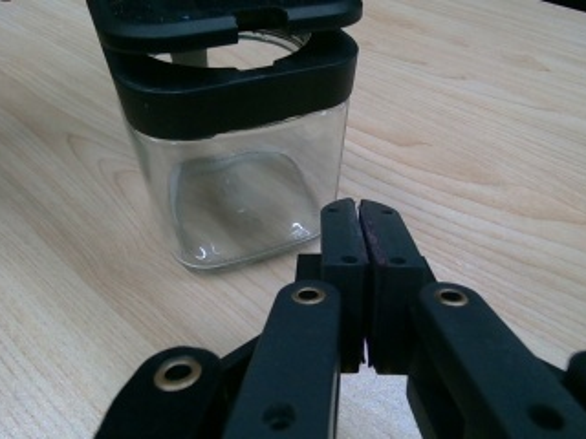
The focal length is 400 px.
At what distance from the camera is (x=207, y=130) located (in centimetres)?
11.6

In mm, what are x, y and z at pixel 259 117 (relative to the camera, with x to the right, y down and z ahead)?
(-10, -30, 117)

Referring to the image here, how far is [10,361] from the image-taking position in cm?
13.8

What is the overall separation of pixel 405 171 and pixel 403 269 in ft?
0.474

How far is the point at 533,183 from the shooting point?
0.203 meters

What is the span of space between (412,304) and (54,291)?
141 millimetres

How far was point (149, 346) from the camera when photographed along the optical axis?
141 mm

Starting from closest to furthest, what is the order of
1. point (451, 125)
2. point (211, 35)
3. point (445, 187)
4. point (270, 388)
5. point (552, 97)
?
1. point (270, 388)
2. point (211, 35)
3. point (445, 187)
4. point (451, 125)
5. point (552, 97)

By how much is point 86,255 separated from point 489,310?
157mm

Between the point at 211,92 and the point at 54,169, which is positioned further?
the point at 54,169

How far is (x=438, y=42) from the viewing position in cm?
32.6

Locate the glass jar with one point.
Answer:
[240,192]

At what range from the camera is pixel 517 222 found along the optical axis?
183 mm

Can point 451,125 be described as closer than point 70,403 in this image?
No

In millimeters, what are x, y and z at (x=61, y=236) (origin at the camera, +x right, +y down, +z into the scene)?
(-98, 7, 176)

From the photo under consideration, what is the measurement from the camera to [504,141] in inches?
8.99

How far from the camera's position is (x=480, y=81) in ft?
0.920

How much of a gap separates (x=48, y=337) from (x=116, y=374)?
0.030 metres
